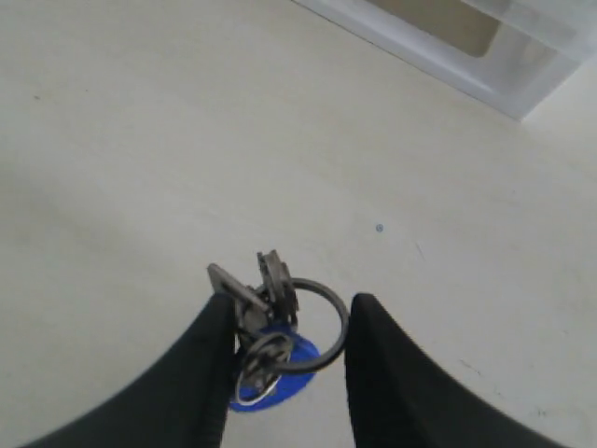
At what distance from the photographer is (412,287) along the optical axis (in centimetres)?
24.9

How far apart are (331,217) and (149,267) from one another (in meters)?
0.100

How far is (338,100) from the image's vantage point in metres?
0.297

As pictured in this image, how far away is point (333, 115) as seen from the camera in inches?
11.47

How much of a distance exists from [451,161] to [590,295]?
0.360 ft

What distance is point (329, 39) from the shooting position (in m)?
0.317

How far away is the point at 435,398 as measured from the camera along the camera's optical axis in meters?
0.071

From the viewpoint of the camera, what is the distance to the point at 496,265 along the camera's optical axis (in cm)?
26.5

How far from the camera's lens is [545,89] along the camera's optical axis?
277 millimetres

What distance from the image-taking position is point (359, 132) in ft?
0.953

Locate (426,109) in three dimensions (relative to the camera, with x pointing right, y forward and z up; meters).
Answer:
(0.087, 0.310, 0.064)

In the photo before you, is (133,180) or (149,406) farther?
(133,180)

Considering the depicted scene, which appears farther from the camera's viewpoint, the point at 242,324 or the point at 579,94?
the point at 579,94

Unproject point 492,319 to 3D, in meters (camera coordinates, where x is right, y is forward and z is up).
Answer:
(0.104, 0.248, -0.061)

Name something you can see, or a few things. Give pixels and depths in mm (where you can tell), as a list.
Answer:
- keys [266, 299]: 113 mm
- round blue fob [297, 381]

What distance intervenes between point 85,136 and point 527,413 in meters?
0.268

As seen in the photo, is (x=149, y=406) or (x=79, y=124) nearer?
(x=149, y=406)

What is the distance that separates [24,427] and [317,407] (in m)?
0.175
